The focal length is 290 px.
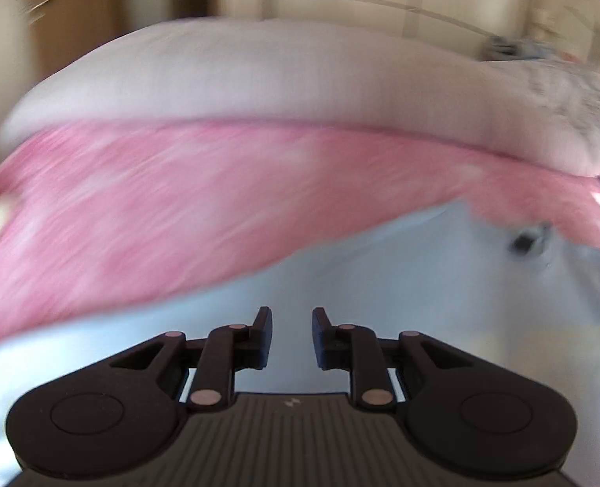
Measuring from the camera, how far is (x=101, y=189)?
1.027 ft

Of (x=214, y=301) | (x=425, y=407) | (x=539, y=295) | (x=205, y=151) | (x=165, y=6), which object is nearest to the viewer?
(x=425, y=407)

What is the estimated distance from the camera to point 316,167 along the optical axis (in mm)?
357

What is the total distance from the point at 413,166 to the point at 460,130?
0.435 ft

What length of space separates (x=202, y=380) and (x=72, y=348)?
6.11 inches

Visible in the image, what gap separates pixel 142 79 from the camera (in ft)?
1.274

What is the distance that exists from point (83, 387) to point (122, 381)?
0.011 metres

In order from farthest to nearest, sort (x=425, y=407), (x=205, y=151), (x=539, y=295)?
(x=205, y=151) → (x=539, y=295) → (x=425, y=407)

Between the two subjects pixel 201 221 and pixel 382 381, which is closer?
pixel 382 381

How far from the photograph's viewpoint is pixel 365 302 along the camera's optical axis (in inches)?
8.79

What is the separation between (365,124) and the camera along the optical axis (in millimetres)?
418

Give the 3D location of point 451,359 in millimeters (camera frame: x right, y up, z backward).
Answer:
(47, -35, -77)

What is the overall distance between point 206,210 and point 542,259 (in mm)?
388

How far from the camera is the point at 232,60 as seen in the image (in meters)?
0.388

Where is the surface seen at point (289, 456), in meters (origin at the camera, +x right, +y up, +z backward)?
(-0.002, -0.039, -0.044)

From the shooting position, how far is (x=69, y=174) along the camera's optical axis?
32.8 cm

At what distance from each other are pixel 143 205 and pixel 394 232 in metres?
0.273

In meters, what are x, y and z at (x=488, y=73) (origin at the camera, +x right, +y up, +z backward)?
(0.384, 0.344, -0.435)

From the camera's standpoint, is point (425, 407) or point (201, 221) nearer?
point (425, 407)

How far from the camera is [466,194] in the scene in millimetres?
342

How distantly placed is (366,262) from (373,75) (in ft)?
0.985

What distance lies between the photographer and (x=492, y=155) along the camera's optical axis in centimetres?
42.9

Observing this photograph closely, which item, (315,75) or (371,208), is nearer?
(371,208)
